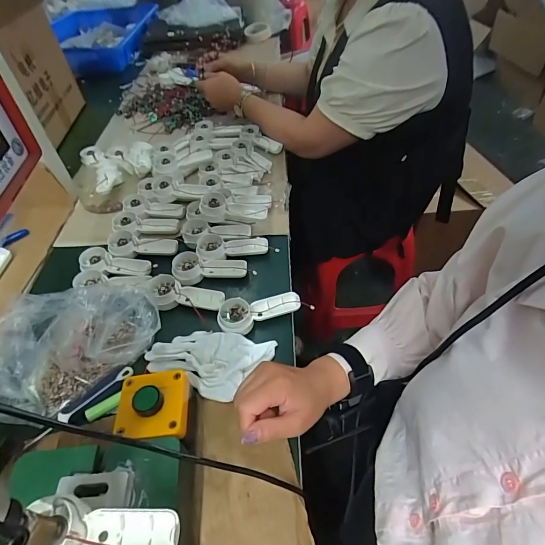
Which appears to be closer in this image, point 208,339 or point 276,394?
point 276,394

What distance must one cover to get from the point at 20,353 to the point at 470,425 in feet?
1.629

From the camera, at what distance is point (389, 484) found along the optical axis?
36.9cm

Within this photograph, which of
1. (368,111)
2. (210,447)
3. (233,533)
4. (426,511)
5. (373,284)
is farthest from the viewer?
(373,284)

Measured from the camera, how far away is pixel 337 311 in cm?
118.9

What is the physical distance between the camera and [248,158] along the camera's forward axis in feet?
2.477

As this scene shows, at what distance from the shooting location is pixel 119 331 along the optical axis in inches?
19.36

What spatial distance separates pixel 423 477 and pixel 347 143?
60.1cm

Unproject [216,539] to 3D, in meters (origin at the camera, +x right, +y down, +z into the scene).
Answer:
(-0.053, 0.251, 0.343)

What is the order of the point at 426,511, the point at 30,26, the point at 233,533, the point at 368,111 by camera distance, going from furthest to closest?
the point at 30,26 → the point at 368,111 → the point at 233,533 → the point at 426,511

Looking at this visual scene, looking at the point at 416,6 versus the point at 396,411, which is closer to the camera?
the point at 396,411

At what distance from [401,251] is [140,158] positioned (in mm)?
709

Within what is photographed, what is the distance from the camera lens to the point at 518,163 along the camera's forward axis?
1.882m

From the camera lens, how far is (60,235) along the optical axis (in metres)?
0.630

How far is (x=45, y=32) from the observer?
850 millimetres

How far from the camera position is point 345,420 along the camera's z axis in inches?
16.24

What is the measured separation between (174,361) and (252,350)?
0.099 metres

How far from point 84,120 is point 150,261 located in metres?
0.761

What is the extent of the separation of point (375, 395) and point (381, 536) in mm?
147

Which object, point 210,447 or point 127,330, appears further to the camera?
point 127,330

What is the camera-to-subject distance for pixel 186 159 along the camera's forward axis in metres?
0.708

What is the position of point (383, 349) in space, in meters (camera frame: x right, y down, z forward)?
(0.132, 0.092, 0.433)

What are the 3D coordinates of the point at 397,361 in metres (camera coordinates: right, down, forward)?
(0.147, 0.105, 0.428)
